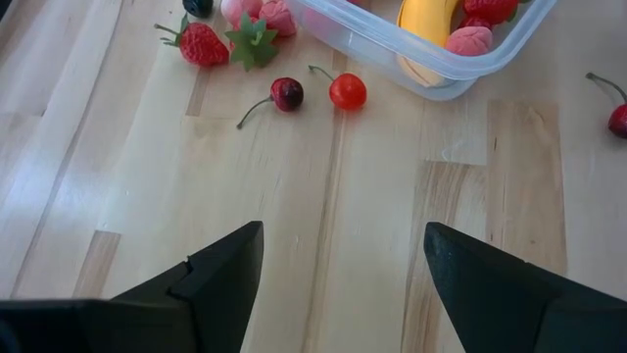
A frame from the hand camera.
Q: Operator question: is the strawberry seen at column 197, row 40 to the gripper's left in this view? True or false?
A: True
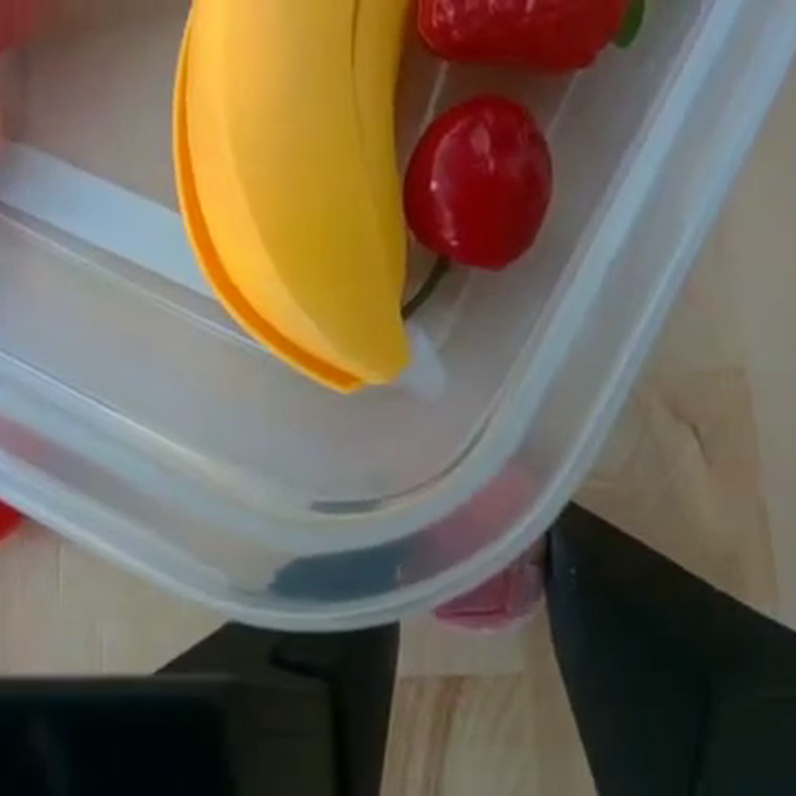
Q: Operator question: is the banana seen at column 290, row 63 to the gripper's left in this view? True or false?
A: True
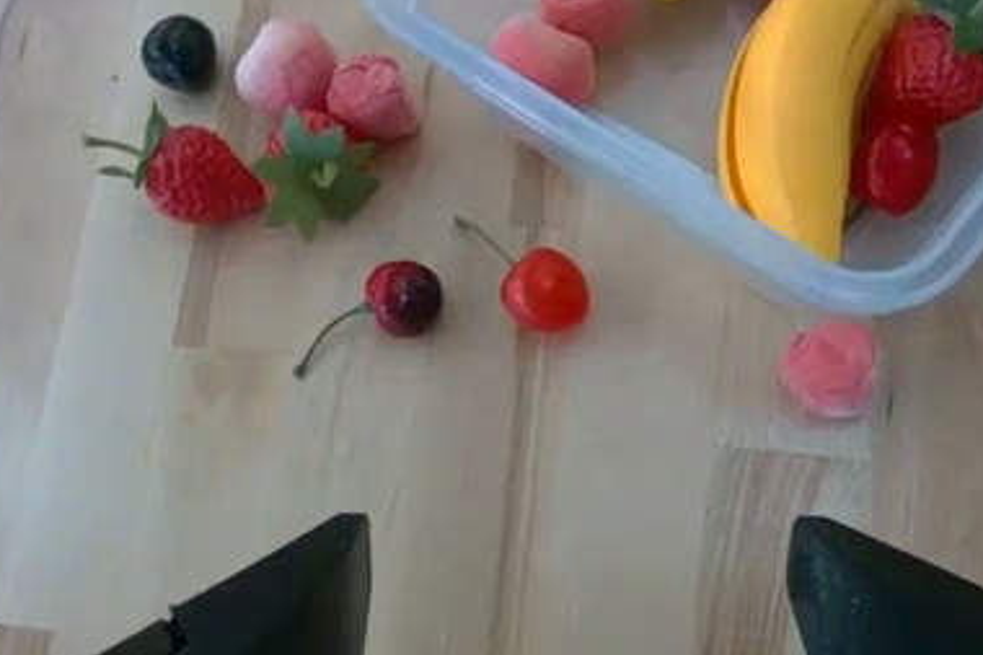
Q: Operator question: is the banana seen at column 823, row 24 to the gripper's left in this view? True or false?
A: False
